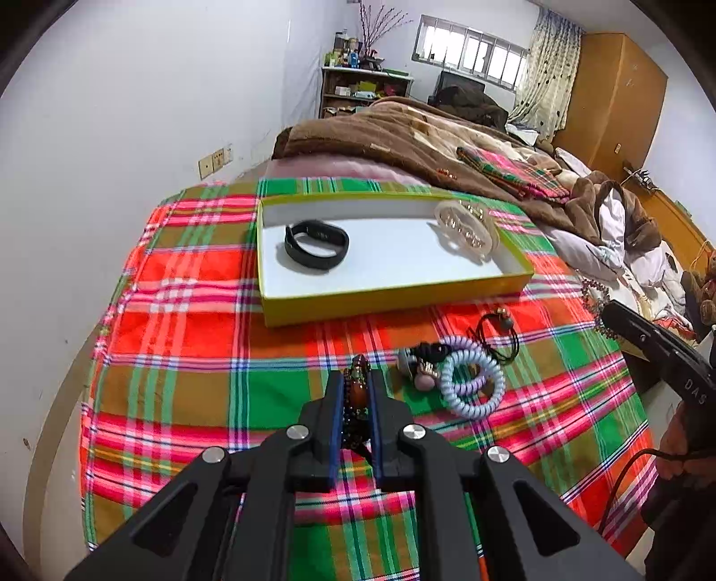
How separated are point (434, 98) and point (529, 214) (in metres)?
1.978

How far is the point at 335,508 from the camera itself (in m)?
0.130

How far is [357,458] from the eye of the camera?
0.155m

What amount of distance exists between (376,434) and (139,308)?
23.5 cm

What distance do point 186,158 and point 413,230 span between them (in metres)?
1.013

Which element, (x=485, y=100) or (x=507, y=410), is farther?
(x=485, y=100)

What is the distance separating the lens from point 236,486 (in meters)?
0.058

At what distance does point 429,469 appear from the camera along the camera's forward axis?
0.059 metres

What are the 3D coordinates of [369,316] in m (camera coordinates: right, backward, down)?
(0.013, -0.228, 0.007)

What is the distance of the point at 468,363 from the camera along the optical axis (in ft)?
0.670

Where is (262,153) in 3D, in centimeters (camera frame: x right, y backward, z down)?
(-53.5, -137.5, -90.8)

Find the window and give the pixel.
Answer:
[469, 51]

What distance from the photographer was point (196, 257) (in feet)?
0.809

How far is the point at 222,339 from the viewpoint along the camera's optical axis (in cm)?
19.5

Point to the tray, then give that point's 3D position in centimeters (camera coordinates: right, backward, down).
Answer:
[394,298], at (3.3, -22.3, -0.7)

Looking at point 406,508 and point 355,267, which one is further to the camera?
point 355,267

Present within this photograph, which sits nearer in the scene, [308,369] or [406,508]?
[406,508]

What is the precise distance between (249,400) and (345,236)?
0.177m

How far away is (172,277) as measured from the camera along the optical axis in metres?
0.223
